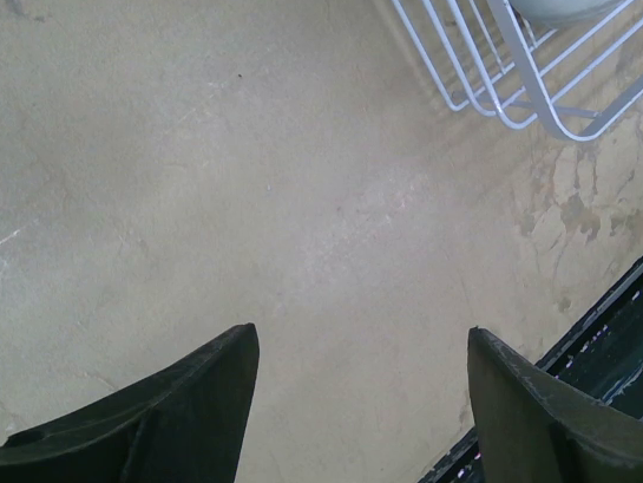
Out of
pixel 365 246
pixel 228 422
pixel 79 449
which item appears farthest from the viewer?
pixel 365 246

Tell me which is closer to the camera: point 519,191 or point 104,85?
point 104,85

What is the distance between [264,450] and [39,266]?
0.539 ft

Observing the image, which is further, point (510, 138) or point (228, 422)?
point (510, 138)

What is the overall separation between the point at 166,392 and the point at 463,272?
28.1cm

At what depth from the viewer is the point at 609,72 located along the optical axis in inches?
14.27

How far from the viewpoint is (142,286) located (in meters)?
0.28

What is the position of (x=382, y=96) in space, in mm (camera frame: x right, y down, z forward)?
(37, -87, 304)

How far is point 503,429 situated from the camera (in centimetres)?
9.8

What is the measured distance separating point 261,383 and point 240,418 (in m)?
0.18

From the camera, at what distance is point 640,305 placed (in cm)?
41.3

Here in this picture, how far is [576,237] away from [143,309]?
31.3cm

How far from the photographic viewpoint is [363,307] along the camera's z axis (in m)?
0.33

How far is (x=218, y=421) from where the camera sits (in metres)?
0.12

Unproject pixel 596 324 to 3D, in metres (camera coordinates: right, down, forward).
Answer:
(0.232, 0.070, 0.402)

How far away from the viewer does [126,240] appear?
0.27m

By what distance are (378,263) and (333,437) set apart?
11.9 centimetres

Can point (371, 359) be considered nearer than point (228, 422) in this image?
No

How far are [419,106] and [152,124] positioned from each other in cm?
15.4

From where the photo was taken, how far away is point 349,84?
296 mm

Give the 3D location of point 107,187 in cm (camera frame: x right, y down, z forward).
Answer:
(-10.3, -2.6, 26.5)

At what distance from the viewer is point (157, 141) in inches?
10.56

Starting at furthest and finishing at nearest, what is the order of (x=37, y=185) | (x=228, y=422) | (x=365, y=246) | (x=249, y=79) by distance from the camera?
1. (x=365, y=246)
2. (x=249, y=79)
3. (x=37, y=185)
4. (x=228, y=422)
